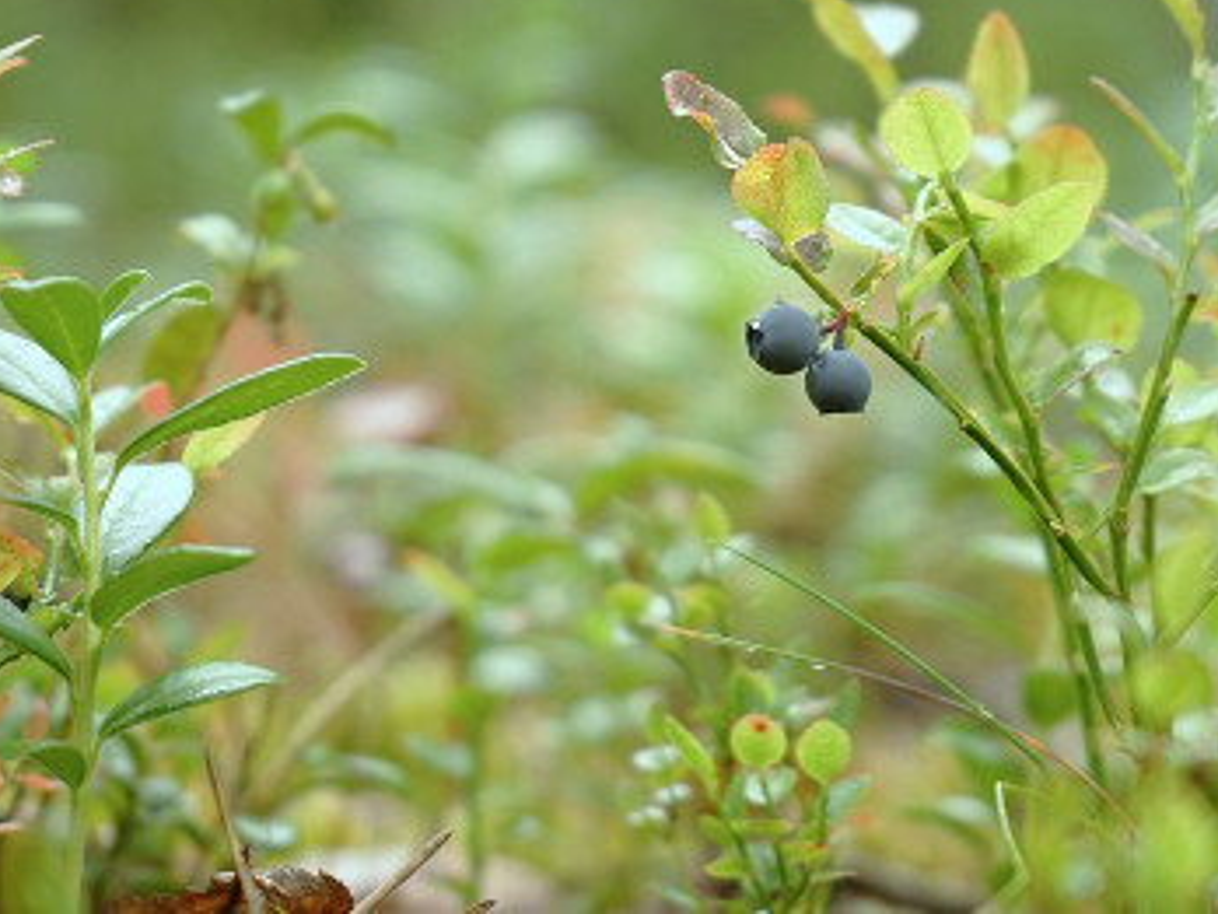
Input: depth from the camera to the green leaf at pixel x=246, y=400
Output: The green leaf at pixel x=246, y=400 sits 26.9 cm from the camera.
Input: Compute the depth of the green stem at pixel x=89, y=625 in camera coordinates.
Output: Looking through the camera, the green stem at pixel x=89, y=625 is about 27.7 cm away.
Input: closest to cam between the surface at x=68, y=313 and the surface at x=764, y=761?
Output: When the surface at x=68, y=313 and the surface at x=764, y=761 are compared by distance to the camera, the closer is the surface at x=68, y=313.
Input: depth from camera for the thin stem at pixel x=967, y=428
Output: From the lens, the thin stem at pixel x=967, y=428 is about 27.1 cm away.
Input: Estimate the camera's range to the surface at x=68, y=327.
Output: The scene depth at the surface at x=68, y=327 is 26.2 cm.
